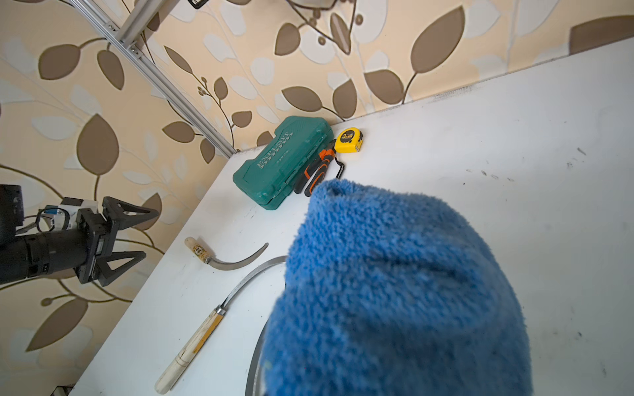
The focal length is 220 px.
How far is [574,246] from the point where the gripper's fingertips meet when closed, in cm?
28.0

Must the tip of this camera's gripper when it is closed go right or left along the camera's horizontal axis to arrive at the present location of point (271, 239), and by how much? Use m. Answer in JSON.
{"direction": "left", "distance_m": 0.103}

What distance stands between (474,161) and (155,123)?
0.884m

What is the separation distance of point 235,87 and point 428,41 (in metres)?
0.505

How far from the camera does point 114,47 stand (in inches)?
25.75

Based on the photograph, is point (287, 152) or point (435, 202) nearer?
point (435, 202)

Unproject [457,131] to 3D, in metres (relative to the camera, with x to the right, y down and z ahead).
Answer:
(0.232, -0.100, 0.382)

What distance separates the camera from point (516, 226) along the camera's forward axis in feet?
0.838

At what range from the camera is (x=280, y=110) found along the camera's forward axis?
2.148ft

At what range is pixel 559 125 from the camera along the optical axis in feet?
0.982

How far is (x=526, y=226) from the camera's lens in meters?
0.250

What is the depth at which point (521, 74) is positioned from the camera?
383mm

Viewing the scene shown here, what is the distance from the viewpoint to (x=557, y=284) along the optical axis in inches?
8.30

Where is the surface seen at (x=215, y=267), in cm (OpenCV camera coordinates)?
(-23.7, 15.3, 49.4)

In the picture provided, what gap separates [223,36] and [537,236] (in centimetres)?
68.9

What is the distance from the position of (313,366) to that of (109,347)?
0.760 metres

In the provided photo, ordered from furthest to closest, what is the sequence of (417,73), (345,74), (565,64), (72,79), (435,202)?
(72,79) > (345,74) > (417,73) > (565,64) > (435,202)

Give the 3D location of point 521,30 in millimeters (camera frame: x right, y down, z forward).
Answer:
(338, -259, 376)

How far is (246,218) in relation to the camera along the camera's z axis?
1.820 ft

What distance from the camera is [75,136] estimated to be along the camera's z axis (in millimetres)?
580

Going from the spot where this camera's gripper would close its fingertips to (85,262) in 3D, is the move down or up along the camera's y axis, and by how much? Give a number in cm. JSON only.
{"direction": "down", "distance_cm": 5.7}

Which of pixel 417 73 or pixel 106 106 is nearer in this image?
pixel 417 73

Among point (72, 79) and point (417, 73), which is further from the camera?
point (72, 79)

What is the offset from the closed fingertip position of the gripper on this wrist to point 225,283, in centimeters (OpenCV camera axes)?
(-19.7, 11.9, 35.6)

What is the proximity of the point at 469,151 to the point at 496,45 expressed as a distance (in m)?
0.214

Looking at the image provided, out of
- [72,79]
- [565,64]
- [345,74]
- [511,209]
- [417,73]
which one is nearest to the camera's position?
[511,209]

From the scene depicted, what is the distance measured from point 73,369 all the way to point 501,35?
116.1 centimetres
